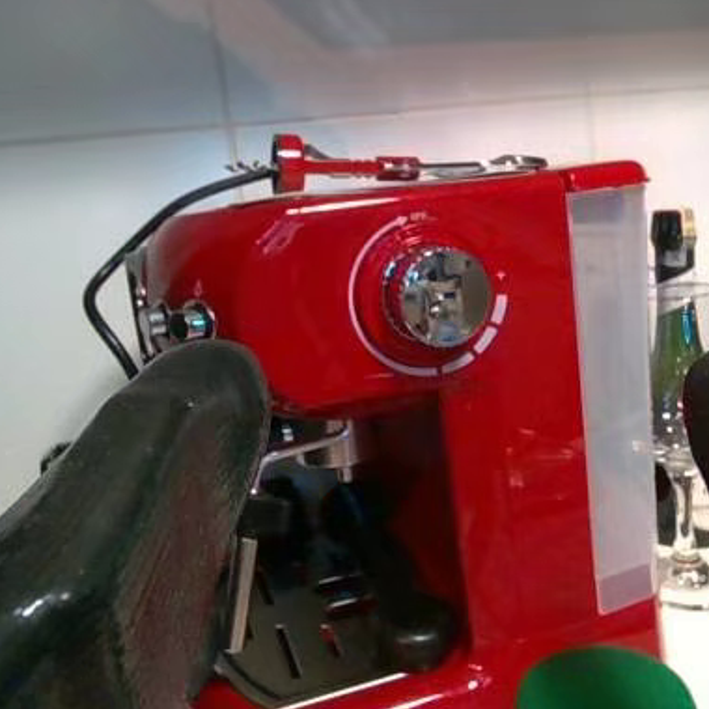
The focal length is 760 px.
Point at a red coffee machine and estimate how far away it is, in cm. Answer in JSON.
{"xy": [448, 525], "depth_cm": 38.1}
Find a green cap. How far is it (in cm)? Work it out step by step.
Location: (655, 706)
Edges: (519, 692), (687, 692)
Size in pixels = 687 − 519 = 168 px
True size ≈ 2.9 cm
Depth = focal length × true size ÷ size in pixels = 760 × 2.9 ÷ 168 = 13.1 cm
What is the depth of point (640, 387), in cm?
39.3
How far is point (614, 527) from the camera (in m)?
0.381
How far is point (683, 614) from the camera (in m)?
0.470
